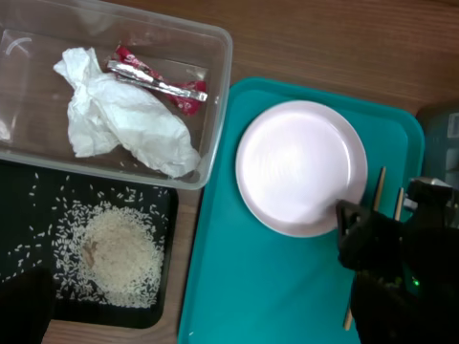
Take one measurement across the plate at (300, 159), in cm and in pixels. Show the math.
Physical size ≈ 18.5 cm
Edge pixels: (253, 214), (346, 121)
Size in the image = sqrt((346 - 253)^2 + (214 - 121)^2) = 132 px
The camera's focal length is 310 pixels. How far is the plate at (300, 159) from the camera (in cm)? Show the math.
Distance from the camera = focal length * physical size / size in the image = 310 * 18.5 / 132 = 43.4 cm
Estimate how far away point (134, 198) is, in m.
0.424
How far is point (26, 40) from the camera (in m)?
0.418
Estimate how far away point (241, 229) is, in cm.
43.7
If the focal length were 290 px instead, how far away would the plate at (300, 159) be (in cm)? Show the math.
Distance from the camera = focal length * physical size / size in the image = 290 * 18.5 / 132 = 40.6 cm
